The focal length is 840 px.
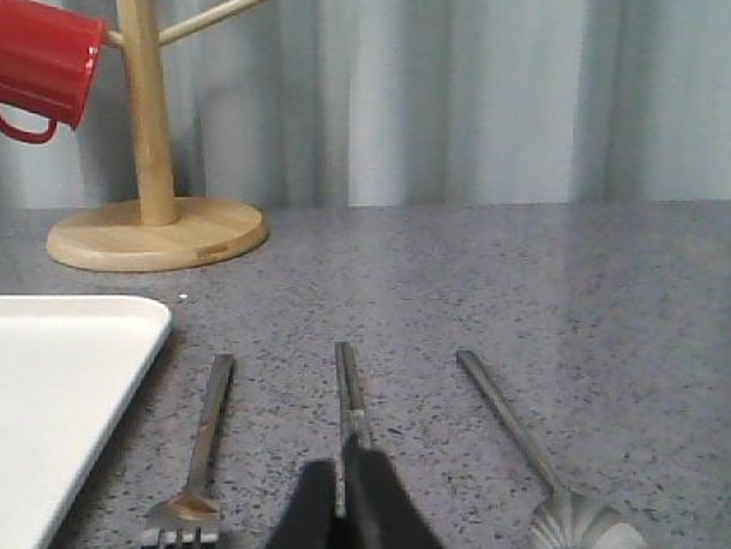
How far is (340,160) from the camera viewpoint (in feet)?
2.187

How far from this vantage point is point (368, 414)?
0.355 m

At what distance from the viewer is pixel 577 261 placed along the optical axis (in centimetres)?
53.9

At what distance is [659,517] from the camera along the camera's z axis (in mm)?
290

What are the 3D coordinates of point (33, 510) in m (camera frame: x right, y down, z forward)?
(-0.114, 0.081, 0.287)

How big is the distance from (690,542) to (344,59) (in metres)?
0.451

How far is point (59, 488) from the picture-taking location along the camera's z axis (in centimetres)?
27.8

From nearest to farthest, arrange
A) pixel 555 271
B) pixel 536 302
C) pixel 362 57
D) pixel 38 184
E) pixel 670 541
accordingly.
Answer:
pixel 670 541, pixel 536 302, pixel 555 271, pixel 362 57, pixel 38 184

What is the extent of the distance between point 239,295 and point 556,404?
20.1 centimetres

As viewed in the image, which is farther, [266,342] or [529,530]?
[266,342]

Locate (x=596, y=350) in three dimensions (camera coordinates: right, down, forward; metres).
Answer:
(0.111, 0.037, 0.413)

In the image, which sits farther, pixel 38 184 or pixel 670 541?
pixel 38 184

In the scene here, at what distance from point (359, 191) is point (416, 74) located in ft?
0.324

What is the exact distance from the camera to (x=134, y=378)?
354 millimetres

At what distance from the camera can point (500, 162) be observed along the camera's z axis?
0.668 metres

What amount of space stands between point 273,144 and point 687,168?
1.057 feet

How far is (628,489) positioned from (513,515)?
1.79 inches

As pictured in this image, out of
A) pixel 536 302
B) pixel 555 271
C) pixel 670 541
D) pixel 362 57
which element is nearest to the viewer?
pixel 670 541

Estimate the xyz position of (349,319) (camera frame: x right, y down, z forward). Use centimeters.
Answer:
(-0.9, 2.4, 45.1)

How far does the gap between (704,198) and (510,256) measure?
8.69 inches

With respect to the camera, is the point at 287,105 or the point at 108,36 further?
the point at 287,105

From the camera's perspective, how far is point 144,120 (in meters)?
0.552

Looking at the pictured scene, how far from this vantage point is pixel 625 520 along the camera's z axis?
0.887 feet
